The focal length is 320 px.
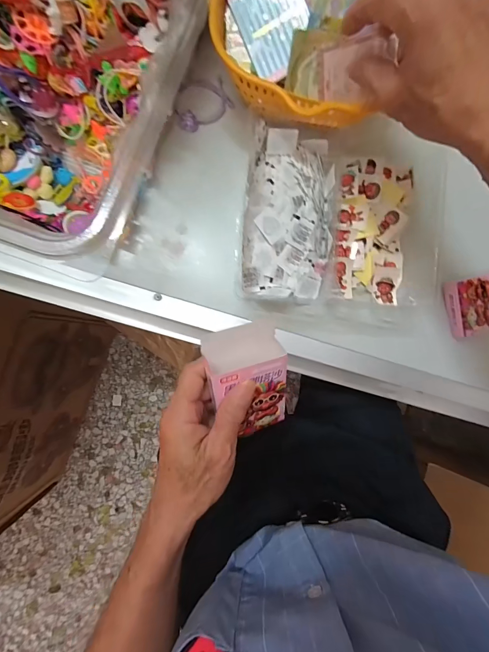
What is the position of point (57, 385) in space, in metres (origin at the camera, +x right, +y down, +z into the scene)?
(-0.416, 0.134, 0.738)

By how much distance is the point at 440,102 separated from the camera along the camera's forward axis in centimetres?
22.0

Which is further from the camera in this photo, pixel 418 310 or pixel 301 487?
pixel 301 487

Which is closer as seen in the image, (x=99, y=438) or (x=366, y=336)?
(x=366, y=336)

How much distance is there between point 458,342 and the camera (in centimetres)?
38.7

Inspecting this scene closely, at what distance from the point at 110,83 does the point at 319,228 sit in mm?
238

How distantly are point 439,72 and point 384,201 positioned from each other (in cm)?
16.5

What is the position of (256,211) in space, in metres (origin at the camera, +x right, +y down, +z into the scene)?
(0.014, -0.116, 0.330)

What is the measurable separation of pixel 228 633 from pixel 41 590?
1.115 meters

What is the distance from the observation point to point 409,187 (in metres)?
0.369

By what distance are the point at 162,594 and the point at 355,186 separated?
443mm

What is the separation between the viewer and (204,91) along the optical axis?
0.373 meters

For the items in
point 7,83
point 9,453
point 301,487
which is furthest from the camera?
point 9,453

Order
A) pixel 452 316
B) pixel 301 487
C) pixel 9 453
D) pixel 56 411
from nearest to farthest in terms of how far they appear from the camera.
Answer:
pixel 452 316
pixel 301 487
pixel 9 453
pixel 56 411

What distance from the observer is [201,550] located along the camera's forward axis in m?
0.415

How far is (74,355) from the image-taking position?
777mm

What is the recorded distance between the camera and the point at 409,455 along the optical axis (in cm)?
47.2

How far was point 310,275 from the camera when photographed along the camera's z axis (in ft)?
1.168

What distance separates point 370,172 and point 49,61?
335 millimetres

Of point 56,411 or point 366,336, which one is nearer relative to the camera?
point 366,336

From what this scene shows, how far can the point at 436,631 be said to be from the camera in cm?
19.4

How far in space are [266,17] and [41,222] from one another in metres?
0.292

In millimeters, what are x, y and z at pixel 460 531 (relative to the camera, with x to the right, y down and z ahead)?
(431, 409, 609)
